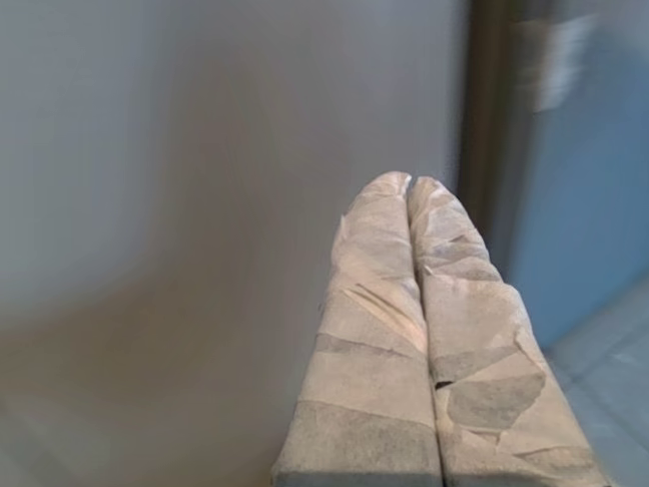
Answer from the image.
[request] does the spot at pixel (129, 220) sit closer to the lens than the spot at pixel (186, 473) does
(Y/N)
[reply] Y
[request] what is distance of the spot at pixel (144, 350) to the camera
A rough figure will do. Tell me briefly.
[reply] 67 cm or so.
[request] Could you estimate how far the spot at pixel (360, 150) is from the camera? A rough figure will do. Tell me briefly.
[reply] Roughly 66 cm.
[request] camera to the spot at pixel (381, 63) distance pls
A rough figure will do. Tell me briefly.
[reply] Around 60 cm.
